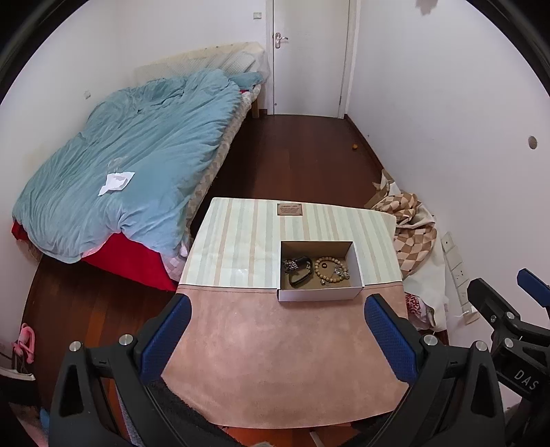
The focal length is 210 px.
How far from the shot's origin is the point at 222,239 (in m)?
0.564

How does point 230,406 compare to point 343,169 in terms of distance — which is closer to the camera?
point 230,406

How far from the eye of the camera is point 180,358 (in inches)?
14.20

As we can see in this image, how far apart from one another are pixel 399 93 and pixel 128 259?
1.762m

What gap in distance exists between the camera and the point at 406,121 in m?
1.029

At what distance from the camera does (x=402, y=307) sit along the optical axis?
1.421 feet

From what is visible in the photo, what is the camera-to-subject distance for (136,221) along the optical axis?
468 mm

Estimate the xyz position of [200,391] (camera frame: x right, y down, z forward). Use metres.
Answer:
(-0.155, 0.322, 0.320)

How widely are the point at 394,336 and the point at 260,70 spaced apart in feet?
7.742

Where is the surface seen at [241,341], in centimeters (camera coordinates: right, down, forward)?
(-7.3, 22.8, 39.7)

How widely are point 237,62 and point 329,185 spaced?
1.611 meters

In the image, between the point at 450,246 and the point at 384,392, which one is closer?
the point at 384,392

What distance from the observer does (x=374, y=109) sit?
145.2 cm

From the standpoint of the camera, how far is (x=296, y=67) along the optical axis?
1.772 metres

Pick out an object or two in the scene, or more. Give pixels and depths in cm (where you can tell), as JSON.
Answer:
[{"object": "bead bracelet", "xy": [330, 270]}, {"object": "black band", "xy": [300, 273]}, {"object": "cloth-covered table", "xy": [275, 361], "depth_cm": 37.2}, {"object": "box", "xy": [320, 294], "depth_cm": 42.2}]

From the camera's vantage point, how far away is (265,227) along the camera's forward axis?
0.588 m

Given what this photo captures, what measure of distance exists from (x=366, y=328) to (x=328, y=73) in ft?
8.024

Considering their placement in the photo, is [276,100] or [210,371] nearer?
[210,371]
